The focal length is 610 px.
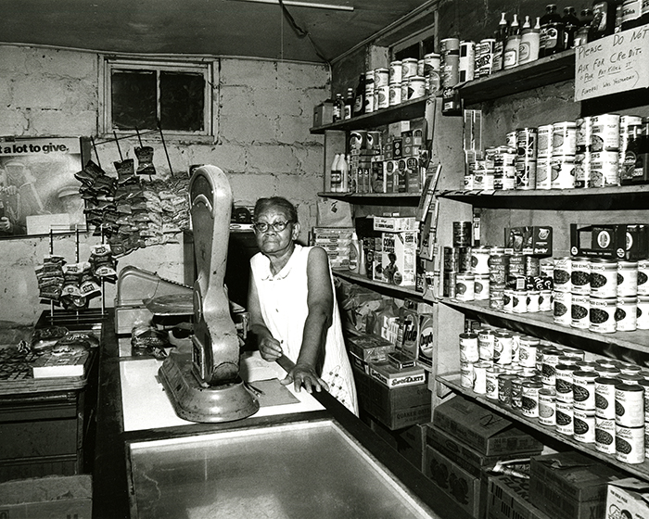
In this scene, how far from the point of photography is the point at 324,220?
504 centimetres

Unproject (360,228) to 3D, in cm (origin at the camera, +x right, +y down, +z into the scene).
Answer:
(27, -24, 465)

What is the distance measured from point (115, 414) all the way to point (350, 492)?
78 centimetres

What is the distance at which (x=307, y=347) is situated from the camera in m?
2.56

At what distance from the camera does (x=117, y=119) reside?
4.93m

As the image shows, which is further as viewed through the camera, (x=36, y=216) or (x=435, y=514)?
(x=36, y=216)

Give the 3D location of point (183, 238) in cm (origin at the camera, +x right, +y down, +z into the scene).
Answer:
(-118, -17, 504)

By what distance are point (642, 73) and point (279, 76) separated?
3.59 metres

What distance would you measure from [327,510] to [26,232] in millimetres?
4228

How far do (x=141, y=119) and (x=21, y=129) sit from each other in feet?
2.95

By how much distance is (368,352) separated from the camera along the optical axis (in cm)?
399

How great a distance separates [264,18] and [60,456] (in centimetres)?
295

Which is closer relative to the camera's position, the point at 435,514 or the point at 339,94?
the point at 435,514

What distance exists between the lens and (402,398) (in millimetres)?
3654

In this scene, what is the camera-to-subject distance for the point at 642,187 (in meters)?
2.15

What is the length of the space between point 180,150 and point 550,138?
3280mm

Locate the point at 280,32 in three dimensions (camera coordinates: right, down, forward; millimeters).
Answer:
(-320, -1647, 4406)

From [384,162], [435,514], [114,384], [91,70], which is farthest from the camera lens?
[91,70]

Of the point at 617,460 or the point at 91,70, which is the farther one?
the point at 91,70

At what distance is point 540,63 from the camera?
8.43 ft

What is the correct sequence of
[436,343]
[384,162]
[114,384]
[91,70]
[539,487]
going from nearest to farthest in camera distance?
[114,384] < [539,487] < [436,343] < [384,162] < [91,70]

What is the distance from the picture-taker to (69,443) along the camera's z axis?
9.82 ft

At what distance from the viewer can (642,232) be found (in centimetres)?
231
